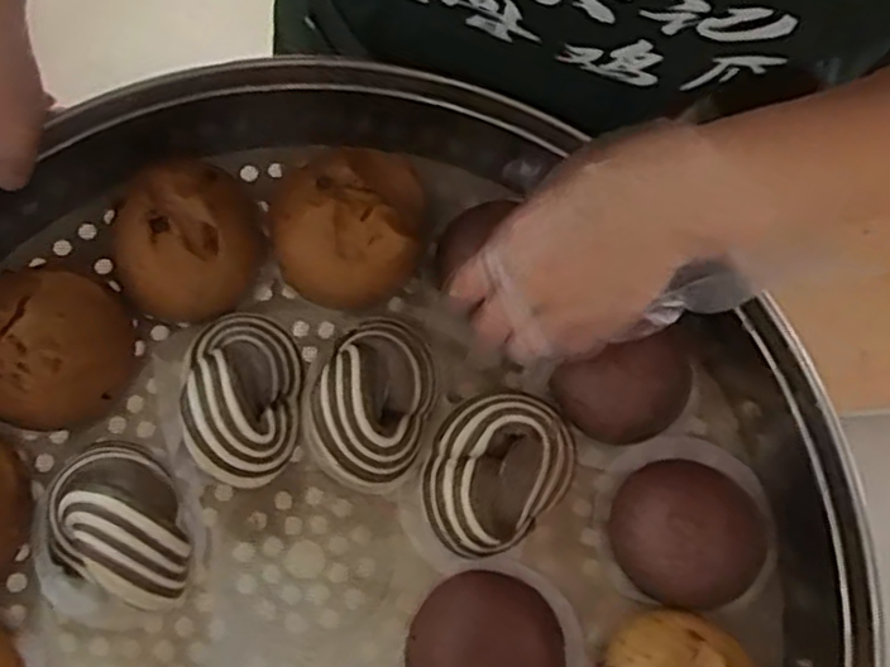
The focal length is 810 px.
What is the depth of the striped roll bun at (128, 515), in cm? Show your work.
Edges: (123, 440), (124, 602)
Real span ≈ 8.4 cm
Apparent span = √((124 − 123)² + (602 − 440)²) = 162 px
Depth = focal length × real span ÷ apparent span = 810 × 8.4 ÷ 162 = 42.0 cm
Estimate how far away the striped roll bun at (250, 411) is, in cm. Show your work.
Edges: (242, 313), (242, 488)
Real span ≈ 9.5 cm
Apparent span = 488 − 313 = 175 px
Depth = focal length × real span ÷ apparent span = 810 × 9.5 ÷ 175 = 44.0 cm
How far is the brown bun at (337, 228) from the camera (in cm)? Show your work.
Edges: (349, 147), (350, 311)
Real span ≈ 9.3 cm
Apparent span = √((350 − 349)² + (311 − 147)²) = 164 px
Depth = focal length × real span ÷ apparent span = 810 × 9.3 ÷ 164 = 45.9 cm
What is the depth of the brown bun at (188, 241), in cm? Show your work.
Edges: (188, 159), (188, 323)
Real span ≈ 9.3 cm
Apparent span = 323 − 159 = 164 px
Depth = focal length × real span ÷ apparent span = 810 × 9.3 ÷ 164 = 45.9 cm
